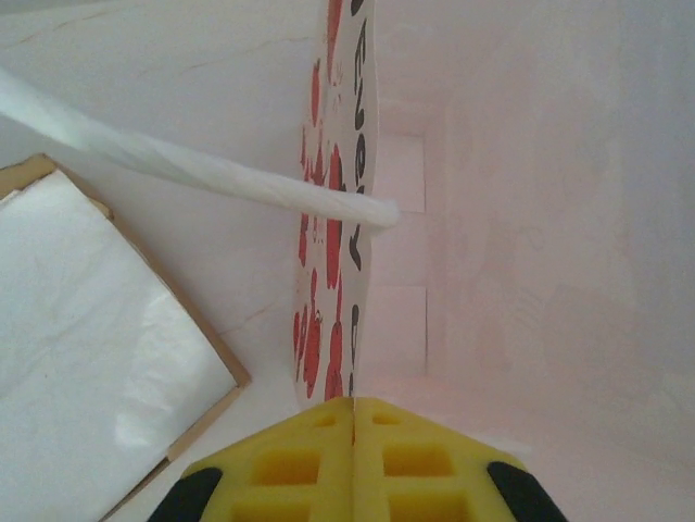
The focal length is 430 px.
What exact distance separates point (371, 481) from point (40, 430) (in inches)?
12.37

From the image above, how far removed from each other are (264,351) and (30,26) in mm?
316

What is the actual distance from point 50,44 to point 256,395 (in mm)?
322

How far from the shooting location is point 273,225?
13.62 inches

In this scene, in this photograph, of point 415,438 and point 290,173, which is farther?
point 290,173

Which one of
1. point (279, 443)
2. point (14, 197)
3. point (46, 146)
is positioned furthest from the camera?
point (46, 146)

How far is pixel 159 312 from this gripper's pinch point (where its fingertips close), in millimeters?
250

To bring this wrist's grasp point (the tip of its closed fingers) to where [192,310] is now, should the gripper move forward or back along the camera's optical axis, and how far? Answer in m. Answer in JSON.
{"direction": "forward", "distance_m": 0.219}

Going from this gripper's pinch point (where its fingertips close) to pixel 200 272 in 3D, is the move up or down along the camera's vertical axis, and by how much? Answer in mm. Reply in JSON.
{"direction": "up", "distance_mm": 25}

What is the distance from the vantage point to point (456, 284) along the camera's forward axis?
1.185ft

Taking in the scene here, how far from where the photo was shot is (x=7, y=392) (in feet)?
0.92

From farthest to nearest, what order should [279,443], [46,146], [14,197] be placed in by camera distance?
[46,146], [14,197], [279,443]

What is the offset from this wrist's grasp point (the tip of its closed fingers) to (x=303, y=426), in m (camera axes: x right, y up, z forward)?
(-0.010, 0.005, -0.017)

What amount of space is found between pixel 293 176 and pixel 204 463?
12.08 inches

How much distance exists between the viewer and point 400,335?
0.35 metres

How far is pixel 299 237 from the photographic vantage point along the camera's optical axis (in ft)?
1.09

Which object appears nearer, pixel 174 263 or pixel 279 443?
pixel 279 443

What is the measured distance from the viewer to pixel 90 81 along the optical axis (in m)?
0.34

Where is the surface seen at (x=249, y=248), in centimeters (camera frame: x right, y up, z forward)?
(-7.9, 0.9, 34.1)

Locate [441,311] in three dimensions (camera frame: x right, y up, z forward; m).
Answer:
(0.078, -0.043, 0.359)

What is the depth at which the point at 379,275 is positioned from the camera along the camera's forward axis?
0.35 metres

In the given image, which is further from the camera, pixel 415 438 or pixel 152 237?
pixel 152 237

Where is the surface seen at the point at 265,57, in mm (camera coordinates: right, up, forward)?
(-71, 174, 364)

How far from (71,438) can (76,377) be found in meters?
0.04

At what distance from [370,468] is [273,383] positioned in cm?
28.2

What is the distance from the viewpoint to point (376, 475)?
0.200 ft

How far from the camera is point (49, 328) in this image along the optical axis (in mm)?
290
